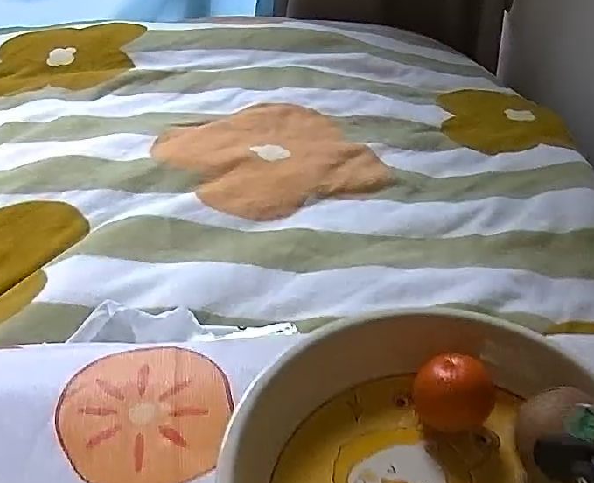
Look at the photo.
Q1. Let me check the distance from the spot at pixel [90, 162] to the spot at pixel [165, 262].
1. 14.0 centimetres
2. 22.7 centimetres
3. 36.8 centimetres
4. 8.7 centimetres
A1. 2. 22.7 centimetres

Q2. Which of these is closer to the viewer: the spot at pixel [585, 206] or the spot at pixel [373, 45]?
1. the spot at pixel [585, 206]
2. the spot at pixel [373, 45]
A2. 1. the spot at pixel [585, 206]

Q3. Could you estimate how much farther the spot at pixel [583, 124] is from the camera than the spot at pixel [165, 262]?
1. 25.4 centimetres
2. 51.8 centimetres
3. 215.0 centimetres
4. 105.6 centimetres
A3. 2. 51.8 centimetres

